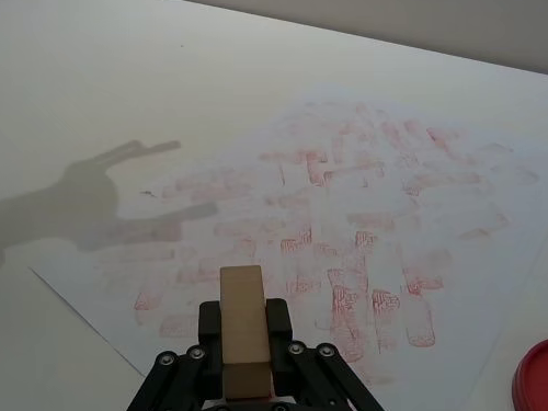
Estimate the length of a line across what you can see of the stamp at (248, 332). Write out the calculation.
Actual span ≈ 1.7 cm
Opposite edges: (220, 334), (267, 332)
Span in the image = √((267 − 220)² + (334 − 332)²) = 47 px
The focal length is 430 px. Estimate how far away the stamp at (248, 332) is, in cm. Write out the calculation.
Distance = focal length × actual span ÷ span in the image = 430 × 1.7 ÷ 47 = 15.6 cm
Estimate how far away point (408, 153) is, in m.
0.302
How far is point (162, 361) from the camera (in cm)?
14.2
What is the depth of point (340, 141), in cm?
31.6
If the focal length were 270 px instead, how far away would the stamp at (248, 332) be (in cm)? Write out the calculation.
Distance = focal length × actual span ÷ span in the image = 270 × 1.7 ÷ 47 = 9.8 cm
